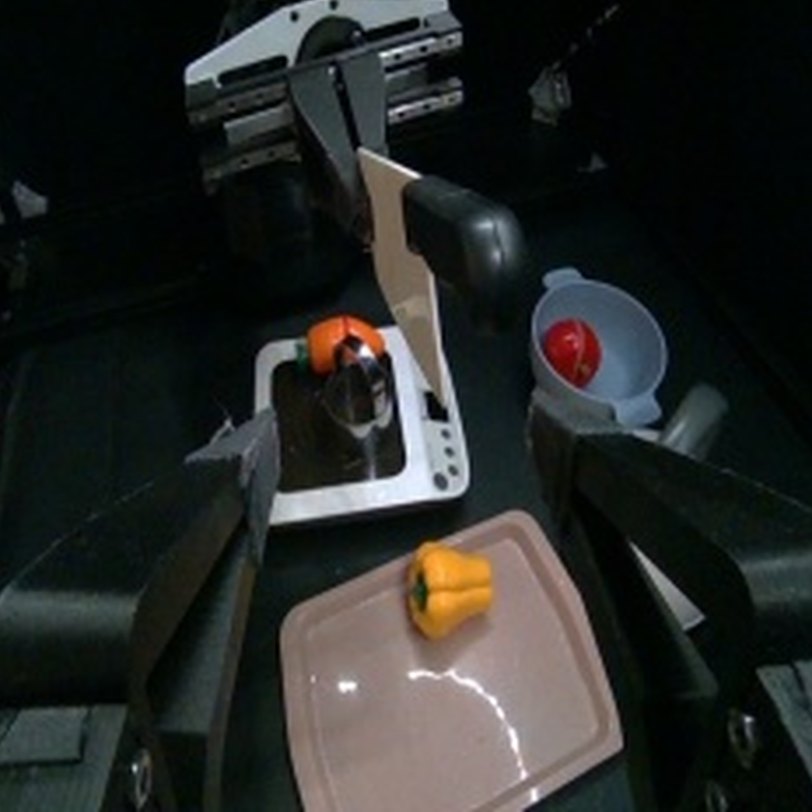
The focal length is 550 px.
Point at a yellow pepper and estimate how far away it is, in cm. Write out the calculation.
Pixel: (449, 582)
Edges: (407, 591), (491, 591)
Size in the image = 491 - 407 = 84 px
Physical size: about 6.2 cm
Depth = focal length * physical size / size in the image = 550 * 6.2 / 84 = 40.6 cm
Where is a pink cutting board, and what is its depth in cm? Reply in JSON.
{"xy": [386, 705], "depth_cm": 38.3}
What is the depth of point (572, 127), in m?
0.786
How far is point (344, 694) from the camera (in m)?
0.387
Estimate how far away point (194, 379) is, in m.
0.556
